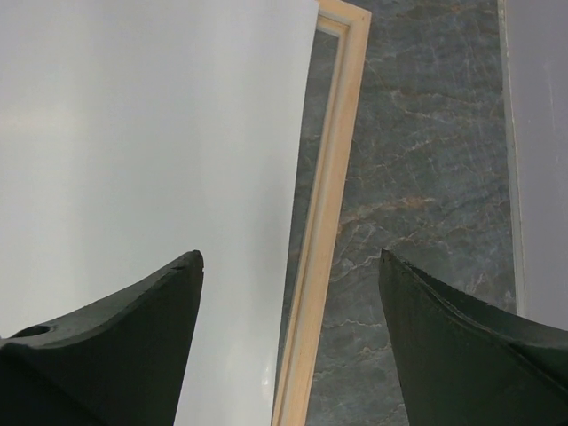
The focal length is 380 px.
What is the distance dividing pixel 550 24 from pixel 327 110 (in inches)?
10.47

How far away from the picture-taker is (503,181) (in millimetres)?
361

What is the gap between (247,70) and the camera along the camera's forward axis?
1.036 feet

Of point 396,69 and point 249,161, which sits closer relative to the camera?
point 249,161

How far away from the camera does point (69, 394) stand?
0.06m

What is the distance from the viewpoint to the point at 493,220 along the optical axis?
0.35 m

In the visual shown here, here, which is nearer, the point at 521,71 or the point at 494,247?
the point at 494,247

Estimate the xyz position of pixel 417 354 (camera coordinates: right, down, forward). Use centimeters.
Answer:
(3.6, 3.8, 10.2)

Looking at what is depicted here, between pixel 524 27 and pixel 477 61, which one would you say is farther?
pixel 524 27

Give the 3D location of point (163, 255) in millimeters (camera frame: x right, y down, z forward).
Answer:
(-86, 30, 277)

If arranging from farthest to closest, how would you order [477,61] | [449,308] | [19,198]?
[477,61]
[19,198]
[449,308]

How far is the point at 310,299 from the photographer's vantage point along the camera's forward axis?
29.0cm

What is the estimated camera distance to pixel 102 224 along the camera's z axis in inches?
10.70

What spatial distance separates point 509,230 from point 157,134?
0.32 m

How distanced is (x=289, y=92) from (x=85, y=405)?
290 mm

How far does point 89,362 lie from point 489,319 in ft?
0.26

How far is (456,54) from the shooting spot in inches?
14.62

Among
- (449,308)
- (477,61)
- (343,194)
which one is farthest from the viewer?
(477,61)

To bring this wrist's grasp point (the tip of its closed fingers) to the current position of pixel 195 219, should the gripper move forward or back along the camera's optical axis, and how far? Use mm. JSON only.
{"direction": "forward", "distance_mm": 138}

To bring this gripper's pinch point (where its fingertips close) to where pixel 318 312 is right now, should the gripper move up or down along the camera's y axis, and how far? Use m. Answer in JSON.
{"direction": "down", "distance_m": 0.058}

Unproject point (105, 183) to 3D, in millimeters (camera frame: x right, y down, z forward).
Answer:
(-128, -21, 276)

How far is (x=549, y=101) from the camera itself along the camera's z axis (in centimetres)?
38.0

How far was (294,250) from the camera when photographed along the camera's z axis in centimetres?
30.2

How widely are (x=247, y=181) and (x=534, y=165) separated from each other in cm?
29.0

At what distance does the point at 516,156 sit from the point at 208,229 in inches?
12.00

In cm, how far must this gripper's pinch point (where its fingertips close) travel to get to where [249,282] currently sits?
14.7

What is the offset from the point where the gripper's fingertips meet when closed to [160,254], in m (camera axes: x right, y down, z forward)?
(-0.091, 0.012, 0.128)
